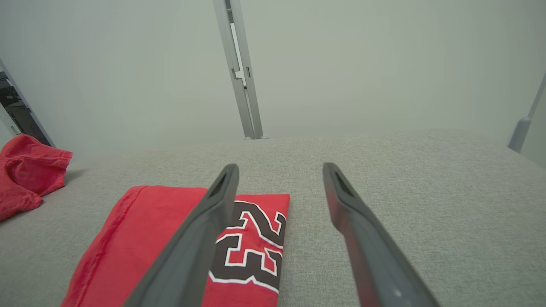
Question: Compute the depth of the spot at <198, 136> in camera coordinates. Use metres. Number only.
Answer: 0.889

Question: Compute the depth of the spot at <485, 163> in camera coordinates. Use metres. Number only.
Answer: 0.316

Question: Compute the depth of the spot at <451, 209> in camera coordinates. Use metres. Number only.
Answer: 0.247

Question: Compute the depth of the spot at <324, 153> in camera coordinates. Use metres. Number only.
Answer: 0.400

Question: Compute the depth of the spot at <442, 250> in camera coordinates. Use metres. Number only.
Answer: 0.205

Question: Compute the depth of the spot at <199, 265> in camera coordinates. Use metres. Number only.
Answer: 0.064

